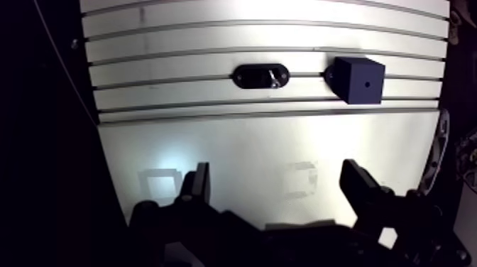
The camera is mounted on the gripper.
- Ignore everything else; how wide is the black oval holder near (248,75), in cm? Tell me briefly.
- The black oval holder near (248,75): about 4.6 centimetres.
- Work out whether the dark blue cube near (360,80) or the bare table near (212,142) is the more distant one. Answer in a sentence.
- The bare table is the more distant one.
- Tell me the distance from the viewpoint to the black oval holder near (248,75). (in cm) Tell me briefly.
- 48.0 centimetres from the camera.
